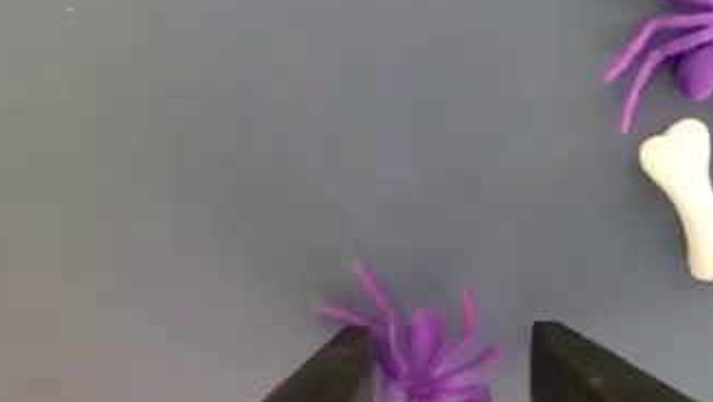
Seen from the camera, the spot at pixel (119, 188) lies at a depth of 99 millimetres.
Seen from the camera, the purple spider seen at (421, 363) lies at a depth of 111 millimetres.
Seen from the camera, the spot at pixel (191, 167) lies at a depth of 98 millimetres.
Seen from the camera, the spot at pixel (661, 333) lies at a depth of 112 millimetres.
